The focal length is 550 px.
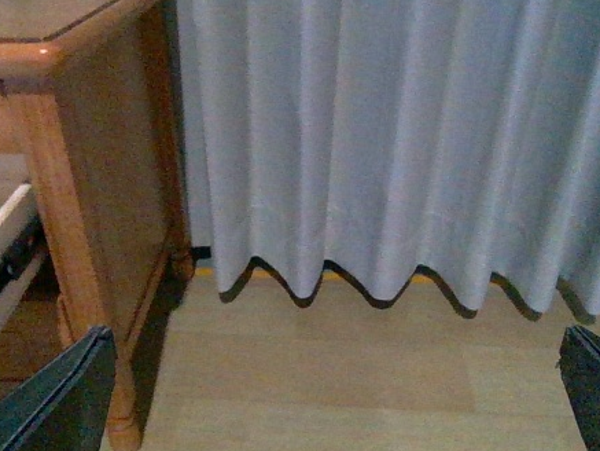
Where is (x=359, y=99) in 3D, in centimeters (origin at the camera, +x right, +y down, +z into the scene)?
(8.3, -17.7, 77.2)

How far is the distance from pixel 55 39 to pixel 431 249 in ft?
2.173

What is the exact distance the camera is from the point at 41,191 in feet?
1.499

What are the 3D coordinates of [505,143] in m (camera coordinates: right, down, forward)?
(0.279, -0.111, 0.745)

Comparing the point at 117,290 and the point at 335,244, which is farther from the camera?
the point at 335,244

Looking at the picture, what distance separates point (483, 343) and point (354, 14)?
0.533 meters

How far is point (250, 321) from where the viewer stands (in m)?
0.900

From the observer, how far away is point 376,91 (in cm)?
76.2

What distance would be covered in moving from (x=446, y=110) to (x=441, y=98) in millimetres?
24

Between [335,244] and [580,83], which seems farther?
[335,244]

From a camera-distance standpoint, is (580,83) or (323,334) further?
(323,334)

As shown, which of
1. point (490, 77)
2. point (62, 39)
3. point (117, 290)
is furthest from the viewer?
point (490, 77)

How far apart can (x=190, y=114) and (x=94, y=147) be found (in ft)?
1.048

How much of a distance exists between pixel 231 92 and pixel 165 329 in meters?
0.391

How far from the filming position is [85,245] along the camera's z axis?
48.8cm

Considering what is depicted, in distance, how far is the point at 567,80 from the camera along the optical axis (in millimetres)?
708

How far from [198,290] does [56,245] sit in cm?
48.7

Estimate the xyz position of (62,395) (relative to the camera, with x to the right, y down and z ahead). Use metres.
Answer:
(-0.035, 0.025, 0.080)

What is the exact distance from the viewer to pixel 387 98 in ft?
2.483

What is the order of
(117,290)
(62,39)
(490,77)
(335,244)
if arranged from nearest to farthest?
(62,39) < (117,290) < (490,77) < (335,244)

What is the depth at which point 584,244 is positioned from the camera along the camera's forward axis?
838mm

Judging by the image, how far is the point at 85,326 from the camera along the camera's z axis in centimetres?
53.3

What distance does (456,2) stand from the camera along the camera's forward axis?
688 mm
